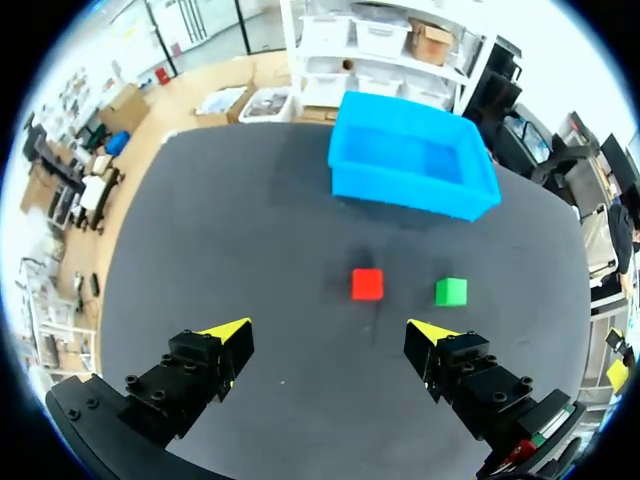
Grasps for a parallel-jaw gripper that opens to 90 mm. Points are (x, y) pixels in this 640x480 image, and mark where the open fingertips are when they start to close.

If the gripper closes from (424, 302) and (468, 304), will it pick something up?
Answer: Yes

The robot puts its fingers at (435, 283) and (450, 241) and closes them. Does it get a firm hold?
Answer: No

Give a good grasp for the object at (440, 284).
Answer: [[424, 292], [468, 293]]

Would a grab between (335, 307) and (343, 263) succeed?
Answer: No

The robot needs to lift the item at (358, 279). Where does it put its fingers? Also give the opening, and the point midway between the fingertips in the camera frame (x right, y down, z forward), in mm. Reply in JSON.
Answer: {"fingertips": [[340, 286], [386, 286]], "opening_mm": 53, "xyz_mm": [39, 48, 233]}

